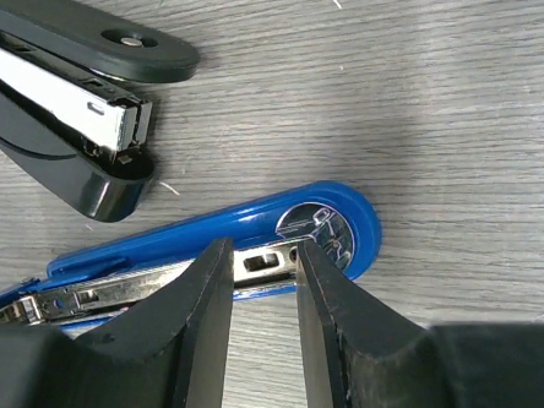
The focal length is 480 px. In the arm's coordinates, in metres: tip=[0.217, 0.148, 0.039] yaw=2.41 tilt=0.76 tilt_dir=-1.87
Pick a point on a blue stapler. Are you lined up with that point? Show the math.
Blue stapler: pixel (317, 221)
Going straight down, the gripper lands at: (277, 242)
Error right in the image ≈ 0.012 m
Error up in the image ≈ 0.006 m
Image right, in the arm's axes = (cos(yaw), sin(yaw)) = (cos(2.41), sin(2.41)) = (-0.744, 0.668)
Image up, in the arm's axes = (-sin(yaw), cos(yaw)) = (-0.668, -0.744)
Move = error right · image right + error up · image up = 0.012 · (-0.744, 0.668) + 0.006 · (-0.668, -0.744) = (-0.013, 0.004) m
Goal = tip + move = (0.217, 0.148) + (-0.013, 0.004) = (0.204, 0.152) m
Distance to move = √((-0.013)² + 0.004²) = 0.014 m
Lined up (within 0.02 m)? 0.014 < 0.02, so yes
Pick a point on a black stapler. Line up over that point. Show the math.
Black stapler: pixel (33, 10)
Going straight down, the gripper lands at: (277, 242)
Error right in the image ≈ -0.084 m
Error up in the image ≈ 0.077 m
Image right, in the arm's axes = (cos(yaw), sin(yaw)) = (cos(2.41), sin(2.41)) = (-0.744, 0.668)
Image up, in the arm's axes = (-sin(yaw), cos(yaw)) = (-0.668, -0.744)
Move = error right · image right + error up · image up = -0.084 · (-0.744, 0.668) + 0.077 · (-0.668, -0.744) = (0.011, -0.113) m
Goal = tip + move = (0.217, 0.148) + (0.011, -0.113) = (0.228, 0.035) m
Distance to move = √(0.011² + (-0.113)²) = 0.114 m
Lined up before moving (within 0.02 m)? 0.114 ≥ 0.02, so no
